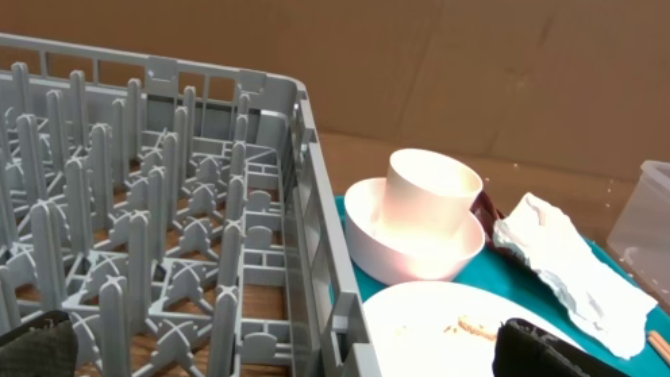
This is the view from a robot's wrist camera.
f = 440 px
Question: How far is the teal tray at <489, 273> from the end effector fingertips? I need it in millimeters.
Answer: 357 millimetres.

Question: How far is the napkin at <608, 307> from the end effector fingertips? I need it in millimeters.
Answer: 373 millimetres.

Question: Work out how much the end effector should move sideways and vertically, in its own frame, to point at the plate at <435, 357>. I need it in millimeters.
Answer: Right 101 millimetres, down 165 millimetres.

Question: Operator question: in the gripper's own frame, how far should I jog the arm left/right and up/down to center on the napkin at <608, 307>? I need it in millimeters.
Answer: Right 261 millimetres, down 175 millimetres.

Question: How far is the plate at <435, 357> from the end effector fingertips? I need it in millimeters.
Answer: 240 millimetres.

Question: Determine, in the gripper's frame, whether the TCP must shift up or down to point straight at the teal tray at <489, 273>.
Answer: Down.

